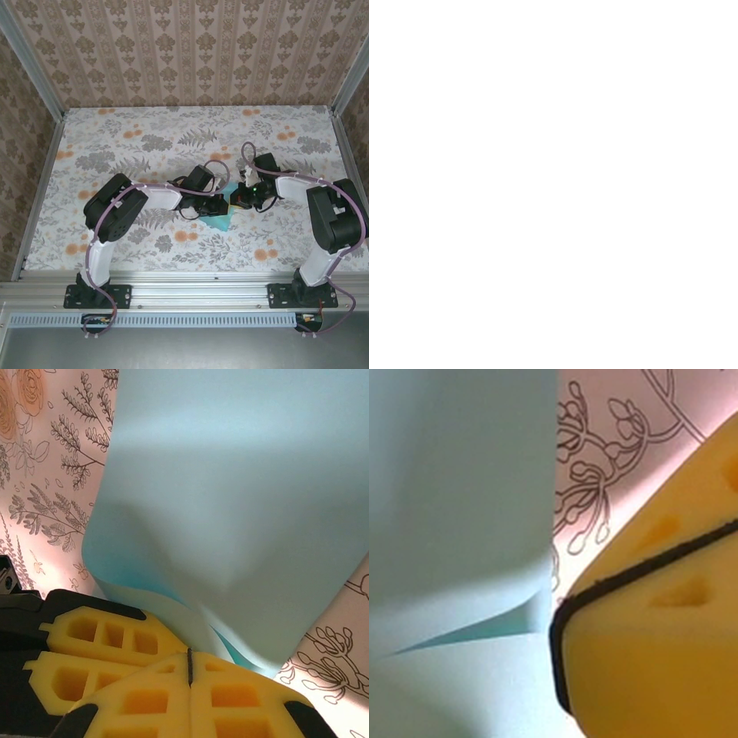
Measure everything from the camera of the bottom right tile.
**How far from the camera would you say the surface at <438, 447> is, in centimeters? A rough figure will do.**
8 cm.

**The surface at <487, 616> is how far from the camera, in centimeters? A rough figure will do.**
9 cm.

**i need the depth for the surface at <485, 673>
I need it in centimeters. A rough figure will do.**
9 cm.

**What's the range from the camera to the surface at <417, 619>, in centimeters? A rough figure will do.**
8 cm.

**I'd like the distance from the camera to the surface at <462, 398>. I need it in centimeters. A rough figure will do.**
8 cm.

